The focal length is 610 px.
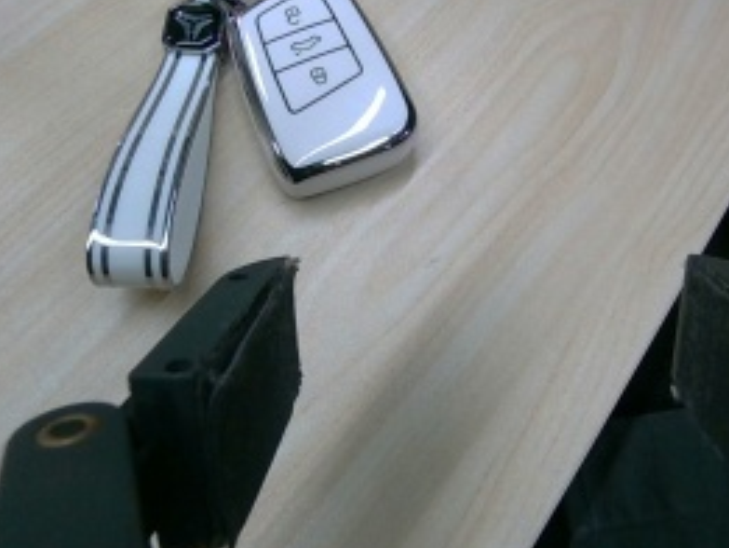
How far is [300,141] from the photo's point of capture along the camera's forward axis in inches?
6.20

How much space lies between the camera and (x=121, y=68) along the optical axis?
0.595ft

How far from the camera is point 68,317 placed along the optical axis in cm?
15.5

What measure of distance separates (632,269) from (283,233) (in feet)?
0.311

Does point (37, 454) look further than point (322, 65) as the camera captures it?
No

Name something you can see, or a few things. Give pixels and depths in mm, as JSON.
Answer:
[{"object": "car key", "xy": [319, 82], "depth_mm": 161}]

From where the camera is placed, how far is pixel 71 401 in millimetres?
148

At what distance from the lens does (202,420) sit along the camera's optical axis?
2.75 inches

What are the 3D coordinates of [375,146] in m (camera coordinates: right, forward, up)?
(0.003, 0.157, 0.033)

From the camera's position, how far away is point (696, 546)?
0.666 ft

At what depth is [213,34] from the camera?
0.177 m

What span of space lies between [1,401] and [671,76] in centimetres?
20.5

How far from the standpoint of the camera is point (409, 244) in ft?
0.530

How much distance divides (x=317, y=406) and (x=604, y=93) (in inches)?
5.00

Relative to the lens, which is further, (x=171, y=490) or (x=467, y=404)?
(x=467, y=404)

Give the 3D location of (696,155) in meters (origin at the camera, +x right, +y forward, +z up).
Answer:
(0.101, 0.172, 0.036)

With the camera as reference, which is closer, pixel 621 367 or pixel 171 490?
pixel 171 490

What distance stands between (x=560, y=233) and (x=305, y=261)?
6.9cm
